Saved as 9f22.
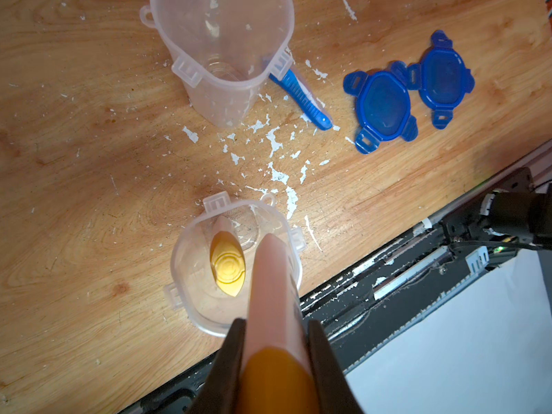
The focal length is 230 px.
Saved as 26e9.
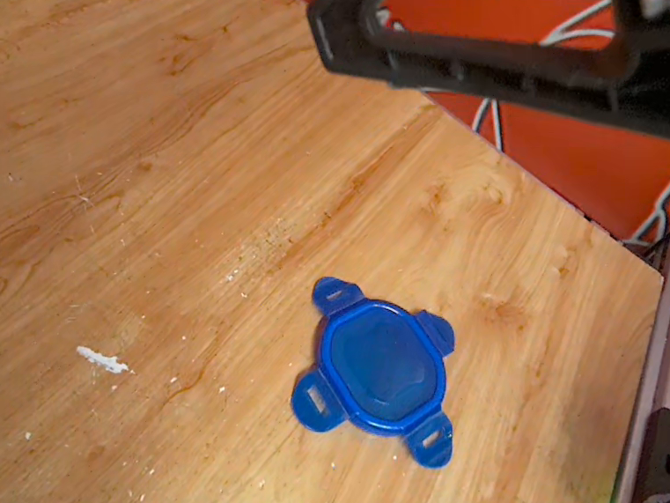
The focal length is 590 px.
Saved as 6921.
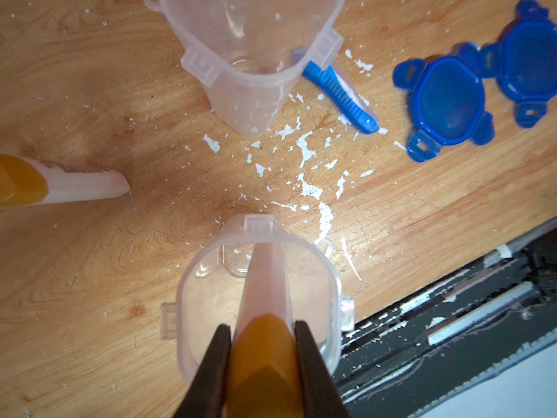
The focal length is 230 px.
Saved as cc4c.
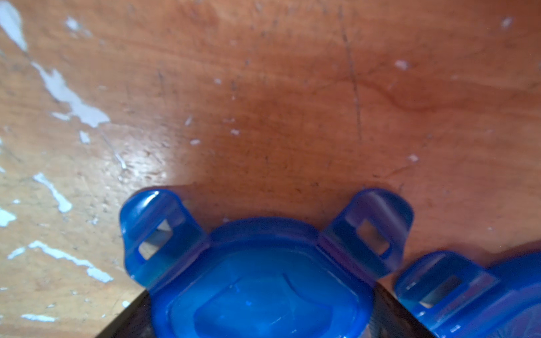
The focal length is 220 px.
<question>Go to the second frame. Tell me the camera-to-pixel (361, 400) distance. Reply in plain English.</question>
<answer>About 35.3 cm.</answer>
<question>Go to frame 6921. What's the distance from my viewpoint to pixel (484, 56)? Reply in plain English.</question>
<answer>Maybe 26.7 cm.</answer>
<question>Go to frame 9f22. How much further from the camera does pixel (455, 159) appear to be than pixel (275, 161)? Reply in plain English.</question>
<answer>6.9 cm behind.</answer>
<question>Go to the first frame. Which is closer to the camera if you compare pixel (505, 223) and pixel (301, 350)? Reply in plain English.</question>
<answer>That would be pixel (301, 350).</answer>
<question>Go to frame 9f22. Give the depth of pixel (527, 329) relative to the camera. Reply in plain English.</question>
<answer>Roughly 42.5 cm from the viewpoint.</answer>
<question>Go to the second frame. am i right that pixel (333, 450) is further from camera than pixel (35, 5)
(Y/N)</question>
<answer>N</answer>
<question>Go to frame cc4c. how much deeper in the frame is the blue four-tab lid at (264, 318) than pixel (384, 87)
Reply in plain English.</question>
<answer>Roughly 2.1 cm.</answer>
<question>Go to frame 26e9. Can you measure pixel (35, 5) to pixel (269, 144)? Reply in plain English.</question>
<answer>Close to 20.4 cm.</answer>
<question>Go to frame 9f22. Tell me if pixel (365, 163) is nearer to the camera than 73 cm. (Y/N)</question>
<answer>Y</answer>
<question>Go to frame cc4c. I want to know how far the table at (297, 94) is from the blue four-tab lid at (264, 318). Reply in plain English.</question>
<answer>Straight line: 7.5 cm.</answer>
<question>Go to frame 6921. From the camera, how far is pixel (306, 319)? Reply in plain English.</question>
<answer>It's 15.0 cm away.</answer>
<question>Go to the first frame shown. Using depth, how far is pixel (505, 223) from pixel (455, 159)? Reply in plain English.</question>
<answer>Around 11.2 cm.</answer>
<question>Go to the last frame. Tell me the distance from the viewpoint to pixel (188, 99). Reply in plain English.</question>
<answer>It's about 6.2 cm away.</answer>
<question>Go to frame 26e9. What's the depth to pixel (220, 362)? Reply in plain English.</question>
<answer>That's 34.2 cm.</answer>
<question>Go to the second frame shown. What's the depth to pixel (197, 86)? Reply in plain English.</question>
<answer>Somewhere near 46.4 cm.</answer>
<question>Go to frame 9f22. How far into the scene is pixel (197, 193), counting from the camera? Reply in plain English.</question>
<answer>Somewhere near 26.8 cm.</answer>
